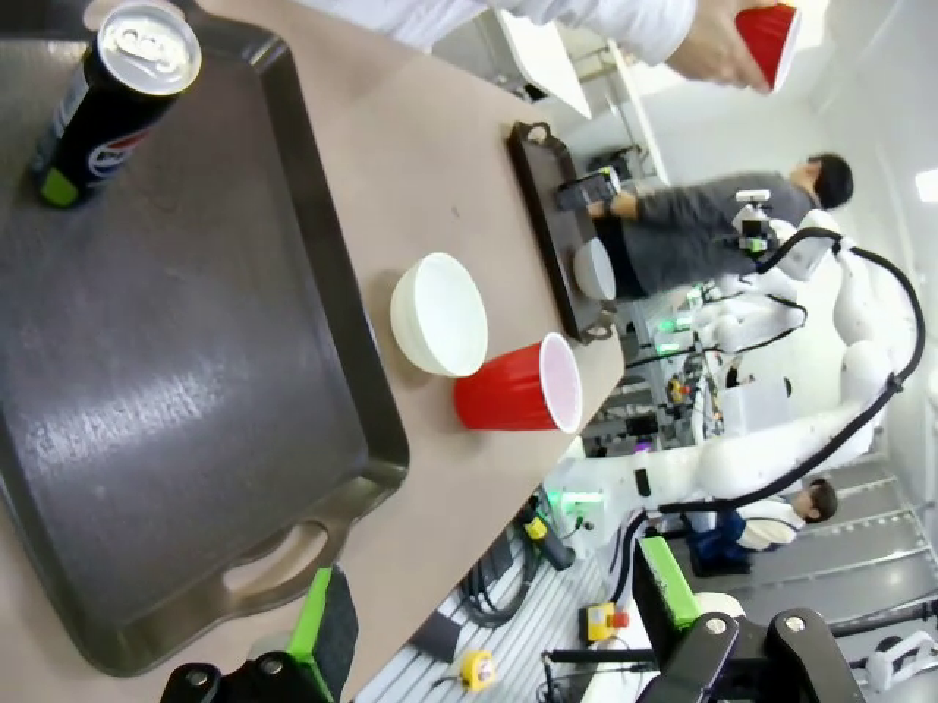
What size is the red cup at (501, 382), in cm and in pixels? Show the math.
Physical size ≈ 12.9 cm
Edge pixels: (456, 382), (581, 382)
Size in the image = 581 - 456 = 125 px
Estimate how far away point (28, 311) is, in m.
0.20
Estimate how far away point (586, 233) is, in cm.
107.6
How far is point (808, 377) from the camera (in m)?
3.61
